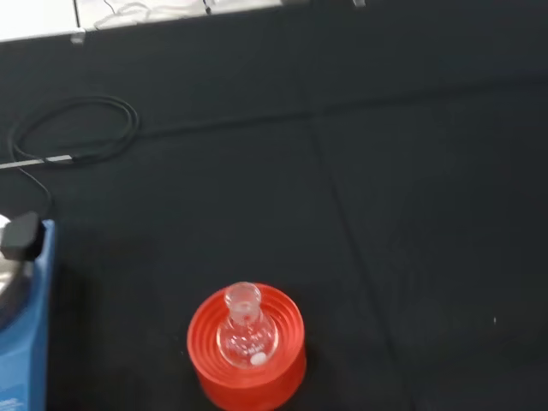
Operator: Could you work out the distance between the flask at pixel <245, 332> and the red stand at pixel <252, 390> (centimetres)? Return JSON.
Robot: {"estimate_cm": 4.2}
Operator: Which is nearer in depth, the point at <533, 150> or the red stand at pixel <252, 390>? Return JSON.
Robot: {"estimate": "red stand at pixel <252, 390>"}
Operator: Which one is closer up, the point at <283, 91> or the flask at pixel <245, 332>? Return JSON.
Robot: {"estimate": "flask at pixel <245, 332>"}
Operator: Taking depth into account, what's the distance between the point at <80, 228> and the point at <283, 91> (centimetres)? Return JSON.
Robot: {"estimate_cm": 33.9}
